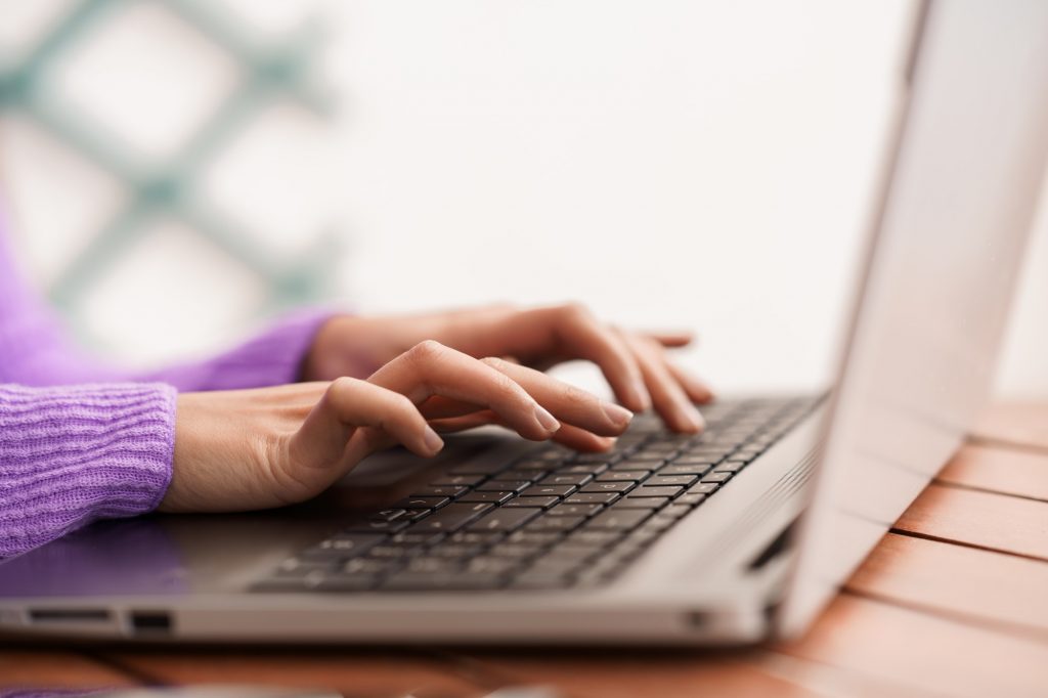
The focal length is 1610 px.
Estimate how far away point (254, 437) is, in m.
0.689
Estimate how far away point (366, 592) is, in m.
0.555
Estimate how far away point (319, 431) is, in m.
0.667
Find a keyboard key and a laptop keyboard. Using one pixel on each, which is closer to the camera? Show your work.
Keyboard key: at (443, 581), depth ~ 55.2 cm
Laptop keyboard: at (541, 512), depth ~ 63.0 cm
Compare the depths: 55.2 < 63.0
Closer: keyboard key
